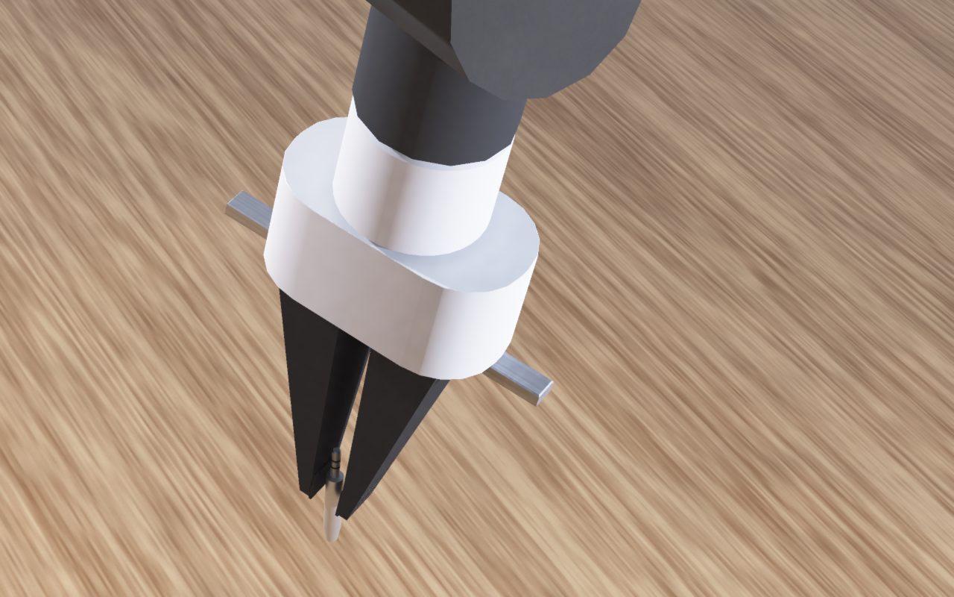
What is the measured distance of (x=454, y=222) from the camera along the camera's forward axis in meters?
0.876

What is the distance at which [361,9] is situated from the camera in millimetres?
2036

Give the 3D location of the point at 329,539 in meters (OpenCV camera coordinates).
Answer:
(-0.057, 0.092, 1.031)

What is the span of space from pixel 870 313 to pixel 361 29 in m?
0.470

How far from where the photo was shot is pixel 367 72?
2.778 ft

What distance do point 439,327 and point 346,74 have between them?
1034 mm

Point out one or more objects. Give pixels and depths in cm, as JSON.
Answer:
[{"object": "plug", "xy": [333, 497], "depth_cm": 101.4}]

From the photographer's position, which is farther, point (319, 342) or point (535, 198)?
point (535, 198)

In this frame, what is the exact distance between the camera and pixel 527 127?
190.0 centimetres

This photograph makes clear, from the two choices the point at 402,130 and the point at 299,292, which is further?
the point at 299,292

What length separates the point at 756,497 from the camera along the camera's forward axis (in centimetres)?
149.4

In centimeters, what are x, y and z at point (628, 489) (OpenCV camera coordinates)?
(8.3, 10.4, 146.8)

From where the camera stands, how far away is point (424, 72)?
82.7 centimetres

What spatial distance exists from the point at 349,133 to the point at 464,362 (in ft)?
0.298

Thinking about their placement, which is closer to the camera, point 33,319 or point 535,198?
point 33,319

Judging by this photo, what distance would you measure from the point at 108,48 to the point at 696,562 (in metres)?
0.652

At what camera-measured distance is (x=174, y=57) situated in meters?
1.867

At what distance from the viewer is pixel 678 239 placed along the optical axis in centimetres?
178.5
